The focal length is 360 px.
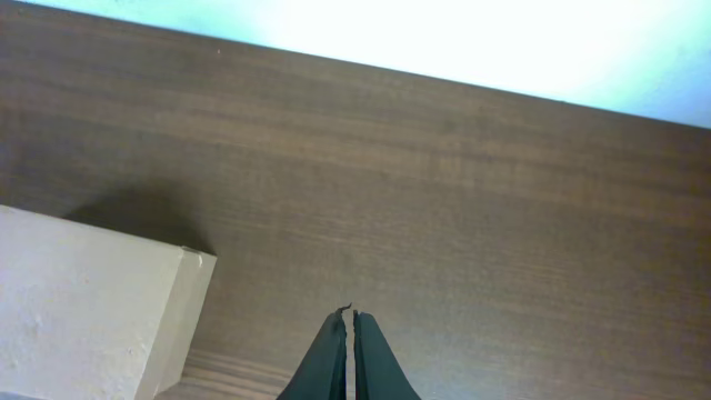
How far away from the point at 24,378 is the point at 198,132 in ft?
0.93

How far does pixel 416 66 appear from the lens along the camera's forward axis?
473mm

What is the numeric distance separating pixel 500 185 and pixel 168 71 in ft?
1.48

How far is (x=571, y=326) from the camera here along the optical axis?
0.42m

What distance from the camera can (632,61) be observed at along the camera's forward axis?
0.40 m

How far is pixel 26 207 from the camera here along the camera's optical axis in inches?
16.01

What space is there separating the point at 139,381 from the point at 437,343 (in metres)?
0.29

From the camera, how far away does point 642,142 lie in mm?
487

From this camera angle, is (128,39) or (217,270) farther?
(128,39)

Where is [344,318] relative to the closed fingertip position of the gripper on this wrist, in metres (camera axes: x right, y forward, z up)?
(-0.008, 0.306, -0.098)

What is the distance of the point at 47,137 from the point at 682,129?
83.0cm

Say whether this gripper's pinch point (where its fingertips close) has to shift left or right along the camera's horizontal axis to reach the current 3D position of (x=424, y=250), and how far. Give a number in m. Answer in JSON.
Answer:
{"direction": "right", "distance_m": 0.086}

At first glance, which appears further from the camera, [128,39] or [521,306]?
[128,39]

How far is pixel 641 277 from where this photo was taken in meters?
0.44

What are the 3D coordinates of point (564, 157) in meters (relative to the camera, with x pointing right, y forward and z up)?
(0.280, 0.472, 0.055)

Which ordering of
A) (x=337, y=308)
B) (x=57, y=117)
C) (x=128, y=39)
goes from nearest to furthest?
1. (x=337, y=308)
2. (x=57, y=117)
3. (x=128, y=39)

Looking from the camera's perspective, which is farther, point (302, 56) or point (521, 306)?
point (302, 56)

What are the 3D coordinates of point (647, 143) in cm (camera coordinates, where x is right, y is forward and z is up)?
(40.3, 48.7, 7.5)

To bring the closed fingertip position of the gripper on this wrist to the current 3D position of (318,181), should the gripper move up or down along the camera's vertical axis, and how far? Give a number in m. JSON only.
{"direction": "up", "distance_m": 0.056}

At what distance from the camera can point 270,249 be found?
414 mm

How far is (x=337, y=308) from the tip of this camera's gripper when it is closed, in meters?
0.32

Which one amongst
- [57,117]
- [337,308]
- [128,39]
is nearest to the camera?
[337,308]

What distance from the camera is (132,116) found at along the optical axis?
44.4cm

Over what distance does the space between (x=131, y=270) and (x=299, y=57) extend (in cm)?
33.0

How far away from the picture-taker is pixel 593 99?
47.8 cm

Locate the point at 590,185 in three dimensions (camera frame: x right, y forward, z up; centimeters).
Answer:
(31.0, 46.5, 1.8)

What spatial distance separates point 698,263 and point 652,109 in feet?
0.67
